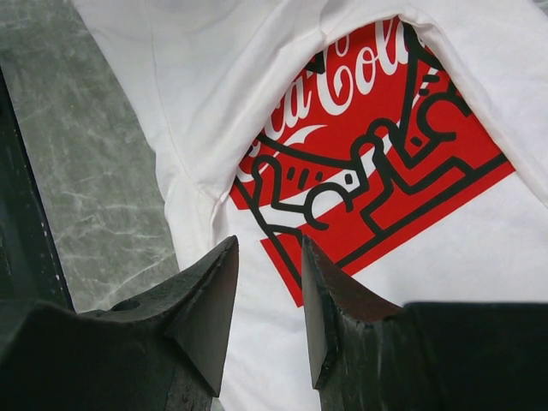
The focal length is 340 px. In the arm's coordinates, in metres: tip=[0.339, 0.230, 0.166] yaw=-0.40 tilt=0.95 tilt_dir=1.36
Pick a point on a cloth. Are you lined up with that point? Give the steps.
Cloth: at (421, 209)
Where the gripper would land, going straight down: (321, 233)
Offset right in the image ≈ 0.082 m
Offset up in the image ≈ 0.020 m
Image right, in the arm's axes = (cos(yaw), sin(yaw)) = (cos(-0.40), sin(-0.40)) = (0.921, -0.389)
Image up, in the arm's axes = (-sin(yaw), cos(yaw)) = (0.389, 0.921)
Move = offset right × image right + offset up × image up = 0.082 × (0.921, -0.389) + 0.020 × (0.389, 0.921) = (0.083, -0.013) m
Target = tip + move = (0.339, 0.230) + (0.083, -0.013) = (0.422, 0.217) m
Length of the move = √(0.083² + (-0.013)²) = 0.084 m
Lined up (within 0.02 m)? 0.084 ≥ 0.02, so no
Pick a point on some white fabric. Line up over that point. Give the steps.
White fabric: at (204, 68)
Where the gripper would land, going straight down: (321, 233)
Offset right in the image ≈ -0.111 m
Offset up in the image ≈ 0.156 m
Image right, in the arm's axes = (cos(yaw), sin(yaw)) = (cos(-0.40), sin(-0.40)) = (0.921, -0.389)
Image up, in the arm's axes = (-sin(yaw), cos(yaw)) = (0.389, 0.921)
Move = offset right × image right + offset up × image up = -0.111 × (0.921, -0.389) + 0.156 × (0.389, 0.921) = (-0.042, 0.187) m
Target = tip + move = (0.339, 0.230) + (-0.042, 0.187) = (0.297, 0.417) m
Length of the move = √((-0.042)² + 0.187²) = 0.192 m
Lined up before moving (within 0.02 m)? 0.192 ≥ 0.02, so no
